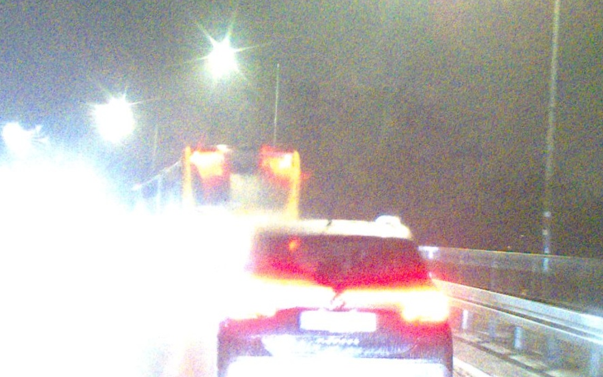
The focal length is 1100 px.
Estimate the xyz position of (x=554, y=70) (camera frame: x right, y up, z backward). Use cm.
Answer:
(496, 220, -2143)

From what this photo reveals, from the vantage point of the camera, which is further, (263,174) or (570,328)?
(263,174)

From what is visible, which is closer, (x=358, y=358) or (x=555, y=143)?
(x=358, y=358)

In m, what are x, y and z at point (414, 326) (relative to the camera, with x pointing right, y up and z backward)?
(0.72, -0.85, -7.03)

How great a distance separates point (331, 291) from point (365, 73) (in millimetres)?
1335

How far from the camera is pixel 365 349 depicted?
6.96 m

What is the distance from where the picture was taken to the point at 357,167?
7.03 metres

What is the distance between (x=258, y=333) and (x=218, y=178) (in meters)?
15.6

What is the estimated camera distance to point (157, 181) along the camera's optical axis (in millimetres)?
30079

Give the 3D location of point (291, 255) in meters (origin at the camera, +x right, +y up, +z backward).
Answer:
(-0.06, -0.41, -7.00)

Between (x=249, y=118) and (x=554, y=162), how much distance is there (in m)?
37.2

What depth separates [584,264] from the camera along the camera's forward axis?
60.6 ft

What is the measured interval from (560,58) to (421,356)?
15.4 metres

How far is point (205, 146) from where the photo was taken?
73.4 ft

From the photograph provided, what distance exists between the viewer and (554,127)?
2140cm

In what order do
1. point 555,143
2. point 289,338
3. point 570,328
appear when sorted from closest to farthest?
1. point 289,338
2. point 570,328
3. point 555,143

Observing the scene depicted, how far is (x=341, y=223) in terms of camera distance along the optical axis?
7192mm

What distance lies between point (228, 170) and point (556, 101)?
264 inches

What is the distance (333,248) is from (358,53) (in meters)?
1.20

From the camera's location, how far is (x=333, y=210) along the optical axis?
710 cm

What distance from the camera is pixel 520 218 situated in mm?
50167

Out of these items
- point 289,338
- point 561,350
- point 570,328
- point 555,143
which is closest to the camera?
point 289,338

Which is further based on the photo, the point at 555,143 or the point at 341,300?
the point at 555,143
